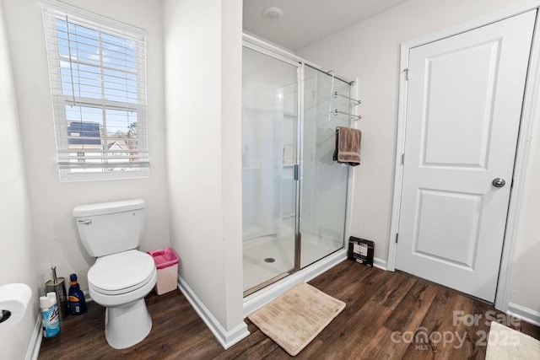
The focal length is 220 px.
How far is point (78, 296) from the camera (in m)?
1.62
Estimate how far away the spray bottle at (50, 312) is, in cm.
141.7
